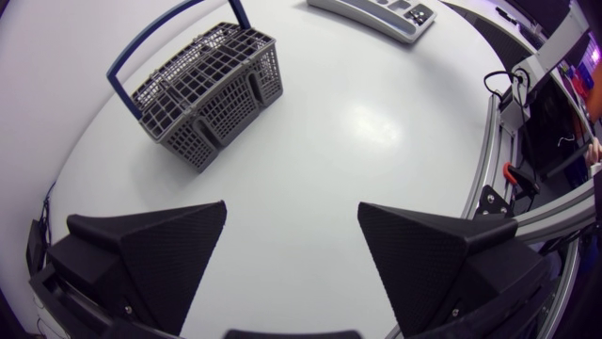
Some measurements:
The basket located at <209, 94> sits 24.8 centimeters from the camera.
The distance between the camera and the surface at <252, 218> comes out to 29.3 centimeters.
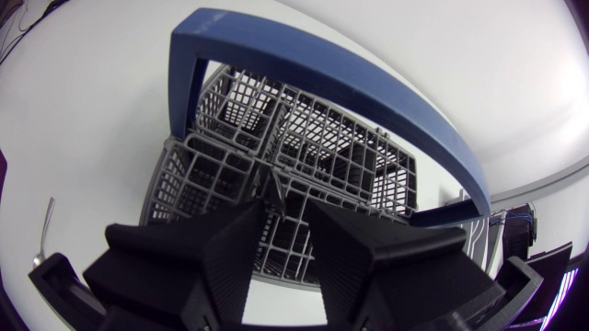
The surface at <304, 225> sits 13.3 centimeters from the camera.
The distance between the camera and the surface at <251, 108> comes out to 14.6 centimeters.
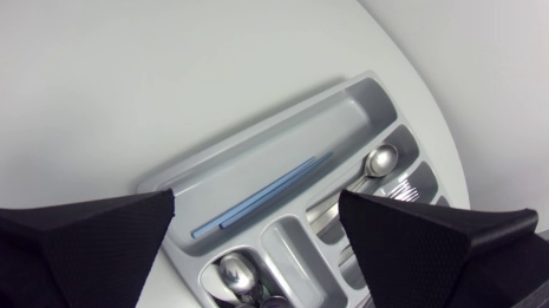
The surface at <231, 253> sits 23.6 centimeters from the camera.
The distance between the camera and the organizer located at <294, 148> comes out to 33.6 centimeters.
